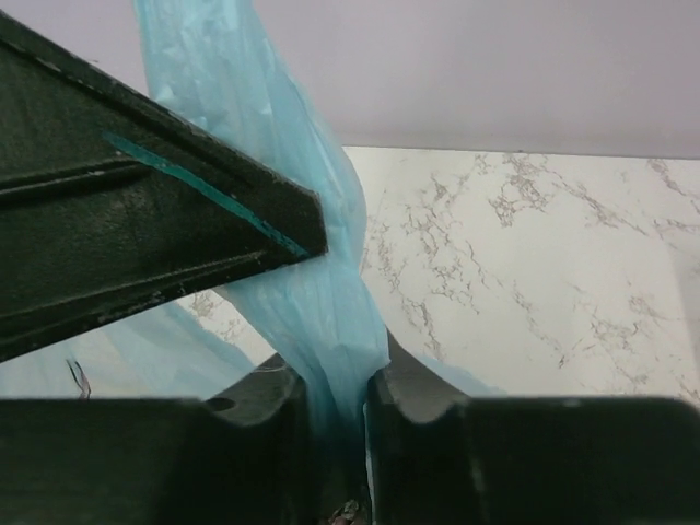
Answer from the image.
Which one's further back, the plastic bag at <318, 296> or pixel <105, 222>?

The plastic bag at <318, 296>

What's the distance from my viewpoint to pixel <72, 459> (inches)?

Roughly 1.2 in

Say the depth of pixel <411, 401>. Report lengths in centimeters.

Roughly 7.5 cm

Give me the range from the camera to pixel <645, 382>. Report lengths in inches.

Roughly 14.1 in

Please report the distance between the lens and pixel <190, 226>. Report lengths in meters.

Roughly 0.078 m

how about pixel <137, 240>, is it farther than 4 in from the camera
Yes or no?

No

